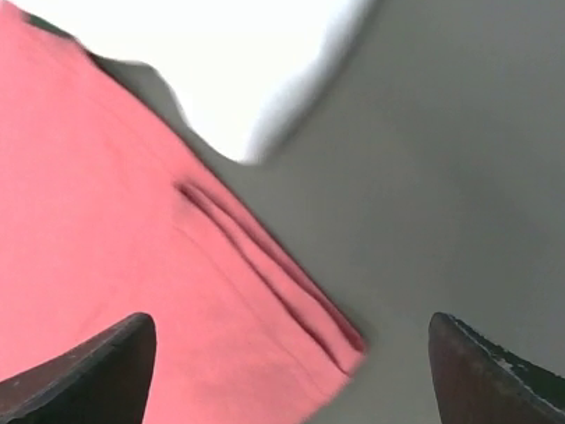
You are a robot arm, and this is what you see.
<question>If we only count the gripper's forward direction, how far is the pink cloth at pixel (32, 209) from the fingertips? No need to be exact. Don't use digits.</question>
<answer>fourteen centimetres</answer>
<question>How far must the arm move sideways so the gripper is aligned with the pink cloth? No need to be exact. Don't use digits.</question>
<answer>left by fifteen centimetres</answer>
